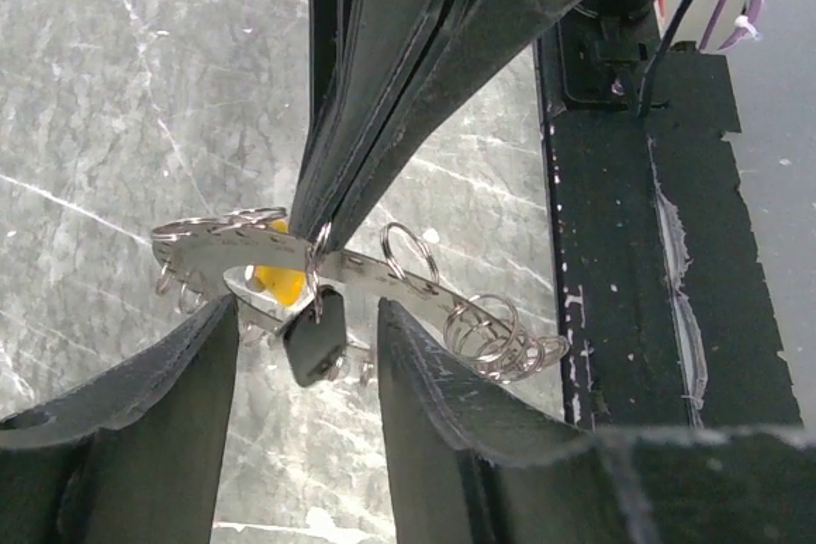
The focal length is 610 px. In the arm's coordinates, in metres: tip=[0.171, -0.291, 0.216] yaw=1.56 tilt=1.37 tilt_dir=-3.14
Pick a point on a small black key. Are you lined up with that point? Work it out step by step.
Small black key: pixel (314, 338)
Where the gripper would land if lowered straight down: (318, 343)
Offset right in the picture ≈ -0.001 m
Offset up in the picture ≈ 0.002 m
Picture right, in the arm's axes = (cos(yaw), sin(yaw)) = (cos(1.56), sin(1.56)) = (0.011, 1.000)
Picture up, in the arm's axes = (-sin(yaw), cos(yaw)) = (-1.000, 0.011)
Move = offset right · picture right + offset up · picture up = -0.001 · (0.011, 1.000) + 0.002 · (-1.000, 0.011) = (-0.002, -0.001) m
Target = tip + move = (0.171, -0.291) + (-0.002, -0.001) = (0.169, -0.292) m
Length of the move = √((-0.002)² + (-0.001)²) = 0.002 m
Lined up (within 0.02 m)? 0.002 < 0.02, so yes
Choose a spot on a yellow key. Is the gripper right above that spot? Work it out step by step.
Yellow key: pixel (282, 281)
Where the gripper would land if lowered straight down: (318, 343)
Offset right in the picture ≈ -0.009 m
Offset up in the picture ≈ 0.015 m
Picture right, in the arm's axes = (cos(yaw), sin(yaw)) = (cos(1.56), sin(1.56)) = (0.011, 1.000)
Picture up, in the arm's axes = (-sin(yaw), cos(yaw)) = (-1.000, 0.011)
Move = offset right · picture right + offset up · picture up = -0.009 · (0.011, 1.000) + 0.015 · (-1.000, 0.011) = (-0.015, -0.009) m
Target = tip + move = (0.171, -0.291) + (-0.015, -0.009) = (0.156, -0.300) m
Length of the move = √((-0.015)² + (-0.009)²) = 0.017 m
Lined up (within 0.02 m)? 0.017 < 0.02, so yes
